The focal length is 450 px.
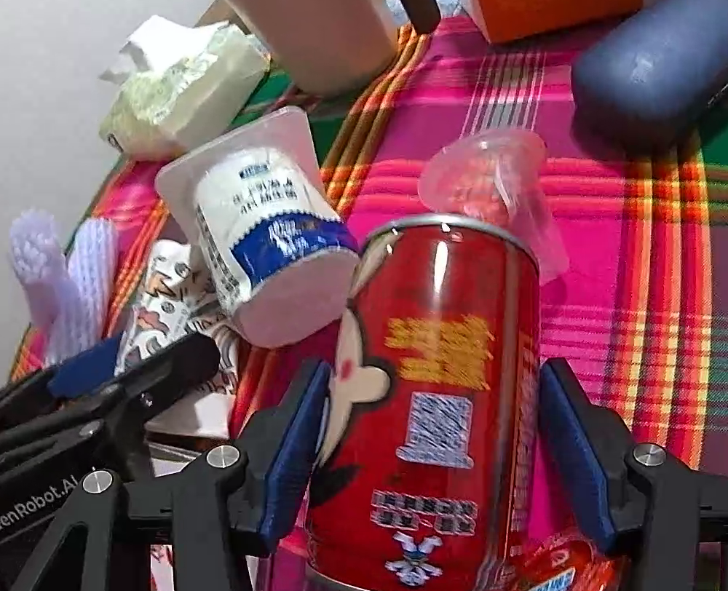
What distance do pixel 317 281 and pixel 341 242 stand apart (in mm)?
15

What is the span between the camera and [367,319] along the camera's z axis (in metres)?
0.100

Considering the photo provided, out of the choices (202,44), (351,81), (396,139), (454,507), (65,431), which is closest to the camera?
(454,507)

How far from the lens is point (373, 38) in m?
0.227

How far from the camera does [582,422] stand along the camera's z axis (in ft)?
0.273

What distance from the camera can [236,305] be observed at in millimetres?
133

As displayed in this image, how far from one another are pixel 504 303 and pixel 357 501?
0.174 ft

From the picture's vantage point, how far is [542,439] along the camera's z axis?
10.9cm

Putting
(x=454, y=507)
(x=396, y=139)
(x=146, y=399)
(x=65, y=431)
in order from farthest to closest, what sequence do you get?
(x=396, y=139) > (x=146, y=399) > (x=65, y=431) > (x=454, y=507)

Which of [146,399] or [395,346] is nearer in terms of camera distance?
[395,346]

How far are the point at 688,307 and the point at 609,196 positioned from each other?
5.0 centimetres

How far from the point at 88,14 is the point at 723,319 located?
1486 millimetres

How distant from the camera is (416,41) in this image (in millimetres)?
239

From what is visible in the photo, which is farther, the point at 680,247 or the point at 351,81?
the point at 351,81

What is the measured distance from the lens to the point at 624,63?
5.09 inches

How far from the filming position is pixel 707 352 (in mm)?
98

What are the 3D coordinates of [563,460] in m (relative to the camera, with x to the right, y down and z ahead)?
(0.043, 0.038, 0.088)

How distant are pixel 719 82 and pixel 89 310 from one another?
32.9 centimetres

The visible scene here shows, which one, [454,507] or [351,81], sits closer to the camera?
[454,507]

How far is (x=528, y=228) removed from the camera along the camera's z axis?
11.8cm

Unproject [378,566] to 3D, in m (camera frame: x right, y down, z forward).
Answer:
(0.001, 0.053, 0.076)

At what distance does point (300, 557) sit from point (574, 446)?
98mm

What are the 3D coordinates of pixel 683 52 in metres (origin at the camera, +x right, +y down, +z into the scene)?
(0.119, -0.092, 0.119)
